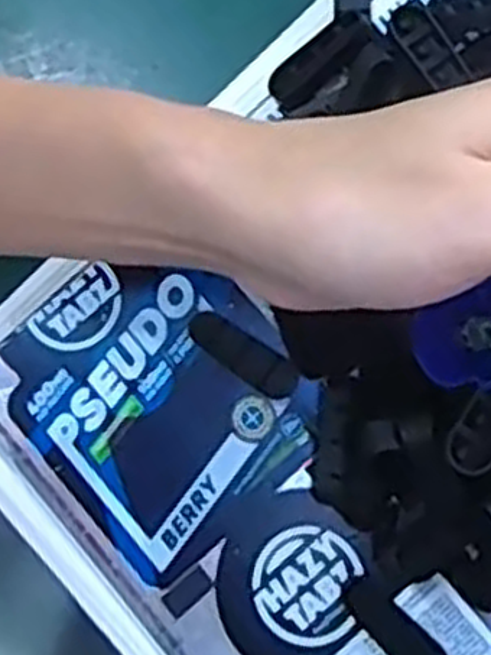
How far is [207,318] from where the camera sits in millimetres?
415

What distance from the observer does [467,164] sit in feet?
0.74

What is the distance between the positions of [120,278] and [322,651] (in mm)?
163

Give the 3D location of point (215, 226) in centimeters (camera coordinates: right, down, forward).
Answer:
(-0.8, -2.6, 25.7)

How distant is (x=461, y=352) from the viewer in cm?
30.9

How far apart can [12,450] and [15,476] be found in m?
0.01

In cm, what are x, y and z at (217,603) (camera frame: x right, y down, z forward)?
(-1.2, 10.5, 41.7)

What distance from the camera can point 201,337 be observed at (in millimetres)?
417

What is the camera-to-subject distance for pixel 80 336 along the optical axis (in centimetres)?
41.6

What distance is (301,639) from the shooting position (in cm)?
41.7

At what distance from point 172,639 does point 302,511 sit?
0.229 feet

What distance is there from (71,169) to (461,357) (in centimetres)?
12.8

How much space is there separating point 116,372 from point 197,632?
0.339ft

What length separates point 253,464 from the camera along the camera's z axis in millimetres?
419

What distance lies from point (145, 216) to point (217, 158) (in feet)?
0.10

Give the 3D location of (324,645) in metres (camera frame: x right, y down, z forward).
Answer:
(0.030, 0.119, 0.417)

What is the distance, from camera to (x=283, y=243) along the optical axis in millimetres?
242

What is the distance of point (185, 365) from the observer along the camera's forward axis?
0.42 m
